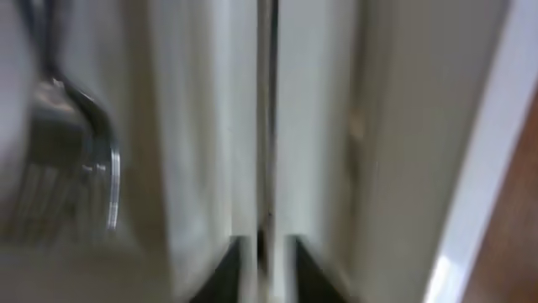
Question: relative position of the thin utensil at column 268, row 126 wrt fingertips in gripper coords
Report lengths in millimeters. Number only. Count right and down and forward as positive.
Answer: +0, -25, +53

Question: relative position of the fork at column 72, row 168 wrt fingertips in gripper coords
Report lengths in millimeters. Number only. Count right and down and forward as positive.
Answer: -91, -10, +38

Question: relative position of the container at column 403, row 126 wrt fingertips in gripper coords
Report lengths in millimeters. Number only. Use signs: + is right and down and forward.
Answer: +68, -24, +57

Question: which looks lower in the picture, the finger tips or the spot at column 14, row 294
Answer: the spot at column 14, row 294

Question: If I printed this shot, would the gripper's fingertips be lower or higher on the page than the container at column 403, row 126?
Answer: lower

